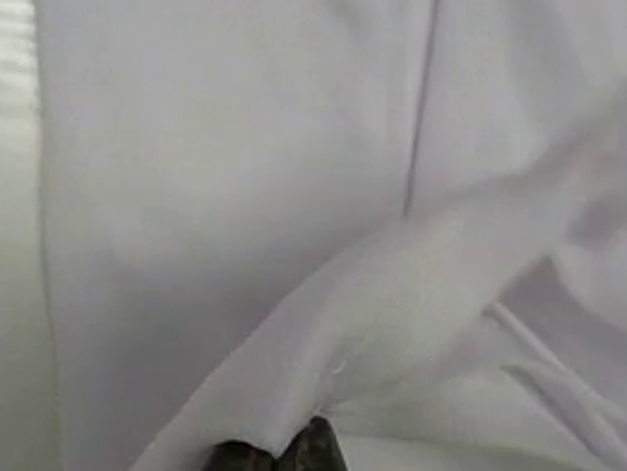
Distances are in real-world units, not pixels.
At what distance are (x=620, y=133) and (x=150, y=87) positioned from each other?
0.138m

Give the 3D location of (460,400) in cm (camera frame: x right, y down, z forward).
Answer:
(3.8, 4.3, 24.1)

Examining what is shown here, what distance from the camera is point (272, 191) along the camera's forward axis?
0.853 feet

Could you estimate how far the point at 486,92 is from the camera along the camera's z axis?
0.273 metres

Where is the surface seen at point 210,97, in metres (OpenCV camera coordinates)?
(-0.027, -0.036, 0.254)

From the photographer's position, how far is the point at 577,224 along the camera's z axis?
11.06 inches

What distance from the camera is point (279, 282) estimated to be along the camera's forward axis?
0.262 metres

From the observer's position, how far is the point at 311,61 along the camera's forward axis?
260 mm

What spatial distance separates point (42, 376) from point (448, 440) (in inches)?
4.31

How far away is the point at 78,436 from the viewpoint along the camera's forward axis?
0.822 ft

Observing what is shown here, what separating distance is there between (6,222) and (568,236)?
15.8 cm

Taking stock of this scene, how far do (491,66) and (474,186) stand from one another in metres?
0.034

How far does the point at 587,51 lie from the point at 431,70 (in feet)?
0.161

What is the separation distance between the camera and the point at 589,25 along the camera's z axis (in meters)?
0.281

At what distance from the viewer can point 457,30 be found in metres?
0.270

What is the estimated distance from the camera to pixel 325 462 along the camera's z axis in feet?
0.383

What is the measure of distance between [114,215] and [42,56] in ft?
0.141

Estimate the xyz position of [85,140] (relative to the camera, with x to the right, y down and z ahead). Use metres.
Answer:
(-0.058, -0.024, 0.246)
